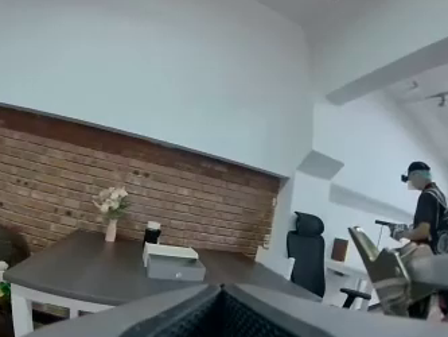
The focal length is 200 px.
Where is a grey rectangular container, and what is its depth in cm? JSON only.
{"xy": [163, 267], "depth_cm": 76.7}
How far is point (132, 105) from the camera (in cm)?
119.2
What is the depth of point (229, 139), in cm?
141.0
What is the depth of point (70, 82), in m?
1.06
